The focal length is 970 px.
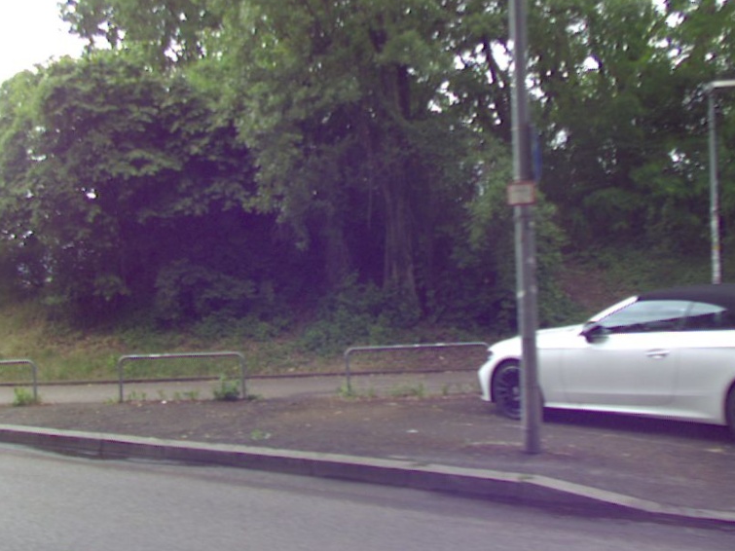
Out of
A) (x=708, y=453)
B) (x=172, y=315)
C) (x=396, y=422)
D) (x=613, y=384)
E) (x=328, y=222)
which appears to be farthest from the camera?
(x=328, y=222)

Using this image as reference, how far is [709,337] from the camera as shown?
940 cm

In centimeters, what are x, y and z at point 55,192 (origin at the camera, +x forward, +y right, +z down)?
(1839, -606, -158)

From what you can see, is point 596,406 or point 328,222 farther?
point 328,222

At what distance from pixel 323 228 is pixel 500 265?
507cm

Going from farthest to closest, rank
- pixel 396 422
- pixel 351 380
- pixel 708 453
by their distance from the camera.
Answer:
pixel 351 380
pixel 396 422
pixel 708 453

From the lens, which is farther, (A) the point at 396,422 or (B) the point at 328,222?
(B) the point at 328,222

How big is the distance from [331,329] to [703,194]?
7.99m

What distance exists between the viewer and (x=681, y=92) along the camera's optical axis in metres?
24.8

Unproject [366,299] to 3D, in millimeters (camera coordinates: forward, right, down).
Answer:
(18852, -50, 458)

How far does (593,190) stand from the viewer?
22216mm

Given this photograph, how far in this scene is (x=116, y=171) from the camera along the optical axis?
59.8 ft

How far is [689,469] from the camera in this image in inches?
330

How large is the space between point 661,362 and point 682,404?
43 centimetres

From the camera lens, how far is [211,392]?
45.2ft

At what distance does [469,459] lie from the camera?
8.84 m

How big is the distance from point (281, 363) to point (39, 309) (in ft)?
22.6

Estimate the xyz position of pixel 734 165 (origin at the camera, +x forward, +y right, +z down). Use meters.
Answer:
(18.88, 6.78, -1.99)

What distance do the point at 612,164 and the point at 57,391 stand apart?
12.8 m

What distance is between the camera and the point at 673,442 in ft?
30.9

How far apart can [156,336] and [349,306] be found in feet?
13.4

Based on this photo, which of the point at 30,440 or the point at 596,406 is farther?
the point at 30,440

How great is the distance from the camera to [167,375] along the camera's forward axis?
17.6m
